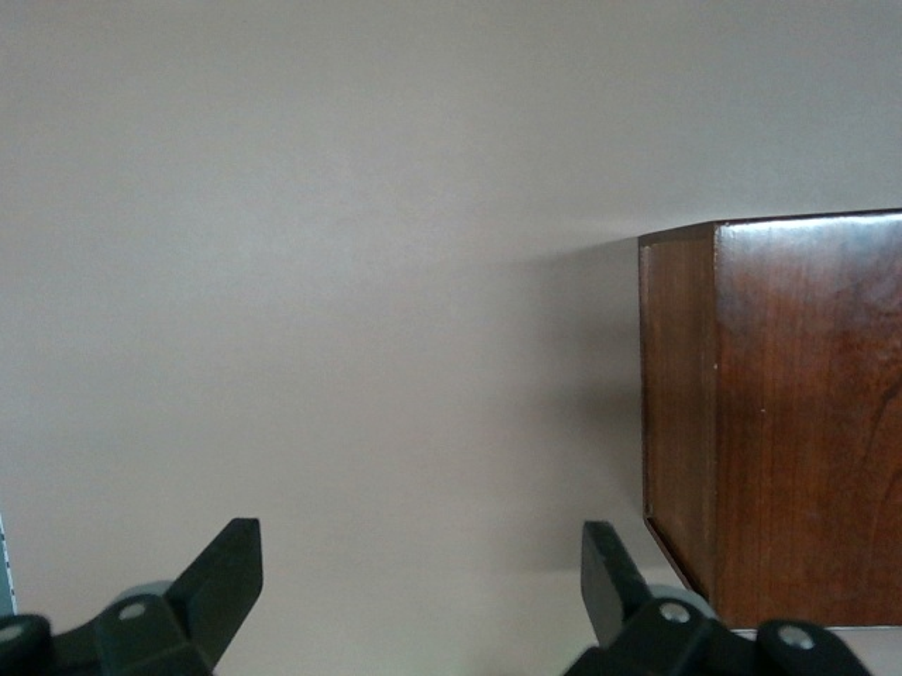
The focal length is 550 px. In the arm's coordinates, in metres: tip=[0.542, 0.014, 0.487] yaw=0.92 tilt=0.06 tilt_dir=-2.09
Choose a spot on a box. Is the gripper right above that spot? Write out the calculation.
Box: pixel (788, 423)
Where the gripper would land: (472, 356)
Gap right in the image: about 0.258 m
Gap up in the image: about -0.032 m
Image right, in the arm's axes = (cos(yaw), sin(yaw)) = (cos(0.92), sin(0.92)) = (0.606, 0.796)
Image up, in the arm's axes = (-sin(yaw), cos(yaw)) = (-0.796, 0.606)
Move = gap right * image right + gap up * image up = 0.258 * (0.606, 0.796) + (-0.032) * (-0.796, 0.606) = (0.182, 0.186) m
New position = tip + move = (0.542, 0.014) + (0.182, 0.186) = (0.724, 0.200) m
Distance to move = sqrt(0.182^2 + 0.186^2) = 0.260 m
Lined up (within 0.02 m)? 0.260 >= 0.02, so no
